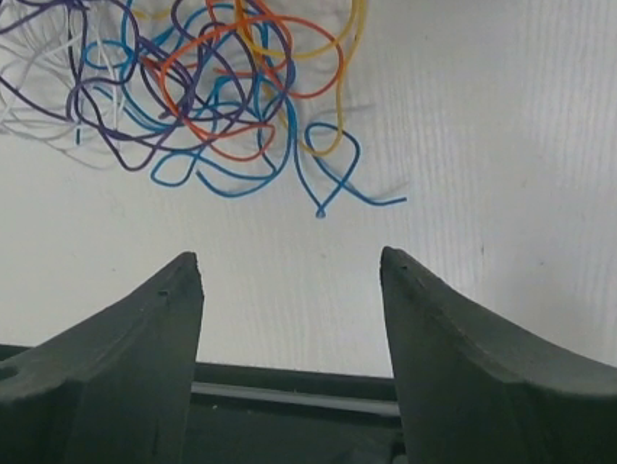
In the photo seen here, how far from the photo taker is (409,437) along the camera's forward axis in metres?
0.120

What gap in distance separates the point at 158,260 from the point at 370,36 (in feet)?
0.589

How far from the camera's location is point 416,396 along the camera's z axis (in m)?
0.109

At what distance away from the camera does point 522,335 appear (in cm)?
9.1

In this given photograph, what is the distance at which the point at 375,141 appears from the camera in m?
0.259

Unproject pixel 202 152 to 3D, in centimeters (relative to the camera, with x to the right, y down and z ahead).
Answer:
(-5.5, -4.1, 28.5)

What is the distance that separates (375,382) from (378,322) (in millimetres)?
47

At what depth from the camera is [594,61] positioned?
0.721 ft

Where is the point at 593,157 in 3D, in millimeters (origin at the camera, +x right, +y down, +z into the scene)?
(121, -32, 240)

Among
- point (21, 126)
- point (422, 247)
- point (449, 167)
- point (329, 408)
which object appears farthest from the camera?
point (329, 408)

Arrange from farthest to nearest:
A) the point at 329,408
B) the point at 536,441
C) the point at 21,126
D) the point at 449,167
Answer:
the point at 329,408
the point at 21,126
the point at 449,167
the point at 536,441

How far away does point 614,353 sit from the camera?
0.288m

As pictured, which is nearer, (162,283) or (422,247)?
(162,283)

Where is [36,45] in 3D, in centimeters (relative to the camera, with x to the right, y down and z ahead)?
(-13.9, -9.5, 27.6)

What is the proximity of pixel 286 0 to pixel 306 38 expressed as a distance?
1.8 centimetres

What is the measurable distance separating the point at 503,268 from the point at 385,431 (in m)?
0.139

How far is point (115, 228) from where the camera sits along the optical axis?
1.071 feet

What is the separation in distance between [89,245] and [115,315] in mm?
260

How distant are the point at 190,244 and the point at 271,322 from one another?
67 millimetres

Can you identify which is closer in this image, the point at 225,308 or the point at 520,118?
the point at 520,118

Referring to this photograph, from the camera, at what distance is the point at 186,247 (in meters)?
0.322

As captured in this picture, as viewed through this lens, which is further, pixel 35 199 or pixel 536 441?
pixel 35 199

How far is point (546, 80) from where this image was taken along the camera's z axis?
22.7cm
